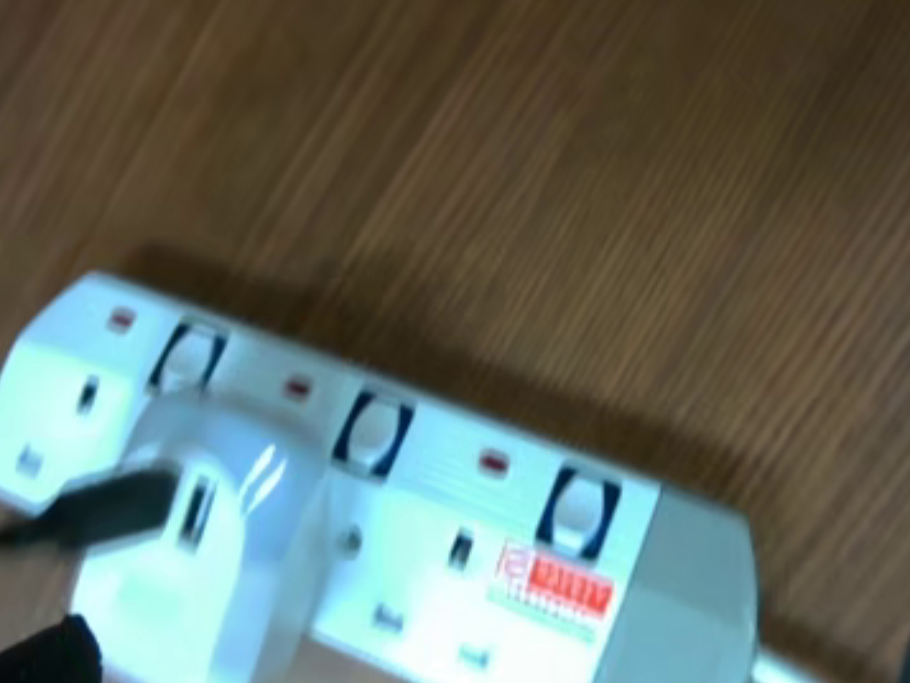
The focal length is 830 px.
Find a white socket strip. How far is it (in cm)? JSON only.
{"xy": [541, 582], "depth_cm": 19.5}
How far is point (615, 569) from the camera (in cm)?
19.3
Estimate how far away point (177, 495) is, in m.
0.176
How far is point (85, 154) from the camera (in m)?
0.251
